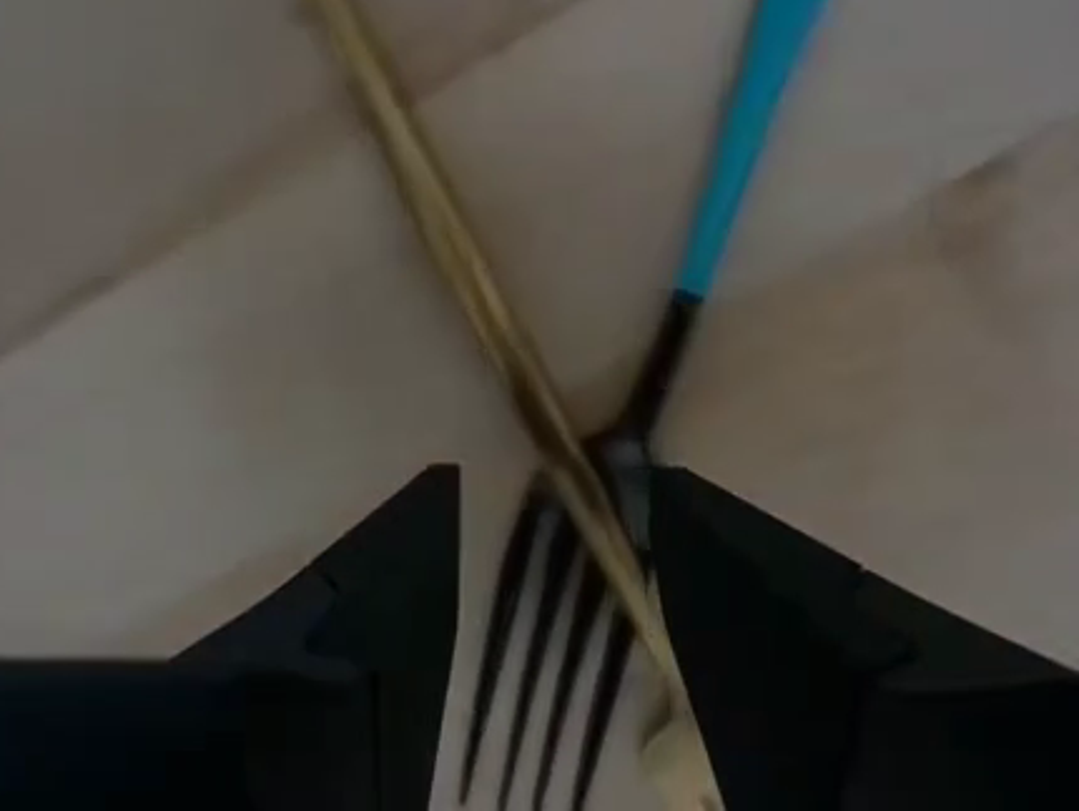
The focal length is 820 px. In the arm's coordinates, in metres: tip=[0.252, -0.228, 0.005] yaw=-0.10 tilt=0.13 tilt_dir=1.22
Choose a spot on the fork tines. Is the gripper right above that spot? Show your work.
Fork tines: at (530, 631)
Going straight down, the gripper lands at: (556, 472)
Offset right in the picture: about -0.003 m
Offset up in the picture: about -0.027 m
Picture right, in the arm's axes = (cos(yaw), sin(yaw)) = (cos(-0.10), sin(-0.10)) = (0.995, -0.100)
Picture up, in the arm's axes = (-sin(yaw), cos(yaw)) = (0.100, 0.995)
Move = offset right * picture right + offset up * picture up = -0.003 * (0.995, -0.100) + (-0.027) * (0.100, 0.995) = (-0.006, -0.027) m
Target = tip + move = (0.252, -0.228) + (-0.006, -0.027) = (0.246, -0.255) m
Distance to move = sqrt((-0.006)^2 + (-0.027)^2) = 0.028 m
Lined up (within 0.02 m)? 0.028 >= 0.02, so no
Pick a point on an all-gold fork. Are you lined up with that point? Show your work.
All-gold fork: at (412, 184)
Going straight down, the gripper lands at: (556, 472)
Offset right in the picture: about -0.020 m
Offset up in the picture: about 0.042 m
Picture right, in the arm's axes = (cos(yaw), sin(yaw)) = (cos(-0.10), sin(-0.10)) = (0.995, -0.100)
Picture up, in the arm's axes = (-sin(yaw), cos(yaw)) = (0.100, 0.995)
Move = offset right * picture right + offset up * picture up = -0.020 * (0.995, -0.100) + 0.042 * (0.100, 0.995) = (-0.016, 0.044) m
Target = tip + move = (0.252, -0.228) + (-0.016, 0.044) = (0.236, -0.184) m
Distance to move = sqrt((-0.016)^2 + 0.044^2) = 0.047 m
Lined up (within 0.02 m)? 0.047 >= 0.02, so no
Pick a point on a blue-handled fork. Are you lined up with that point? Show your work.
Blue-handled fork: at (751, 81)
Going straight down, the gripper lands at: (556, 472)
Offset right in the picture: about 0.026 m
Offset up in the picture: about 0.056 m
Picture right, in the arm's axes = (cos(yaw), sin(yaw)) = (cos(-0.10), sin(-0.10)) = (0.995, -0.100)
Picture up, in the arm's axes = (-sin(yaw), cos(yaw)) = (0.100, 0.995)
Move = offset right * picture right + offset up * picture up = 0.026 * (0.995, -0.100) + 0.056 * (0.100, 0.995) = (0.031, 0.053) m
Target = tip + move = (0.252, -0.228) + (0.031, 0.053) = (0.283, -0.175) m
Distance to move = sqrt(0.031^2 + 0.053^2) = 0.061 m
Lined up (within 0.02 m)? 0.061 >= 0.02, so no
